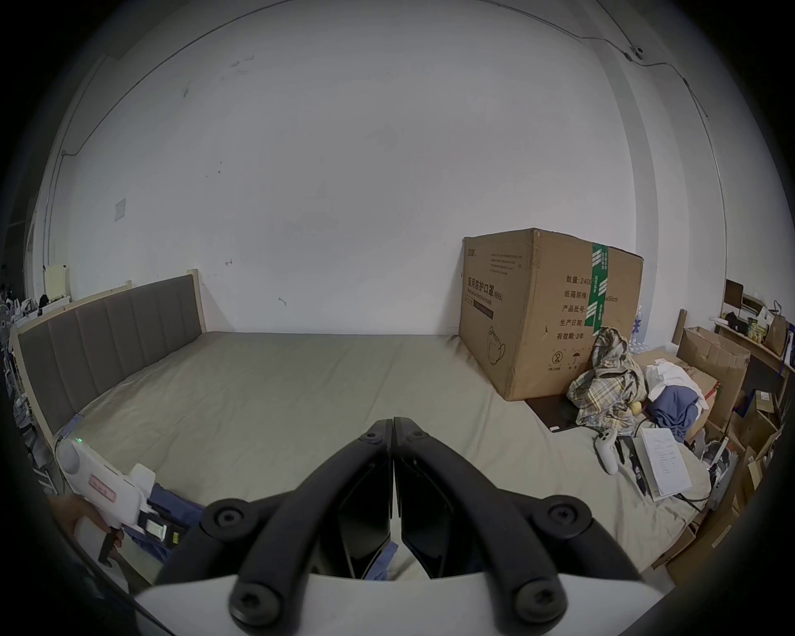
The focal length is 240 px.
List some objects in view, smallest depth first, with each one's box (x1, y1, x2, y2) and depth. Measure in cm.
1. black laptop: [525, 395, 578, 432]; 54.4 cm
2. large cardboard box: [459, 229, 643, 400]; 55.0 cm

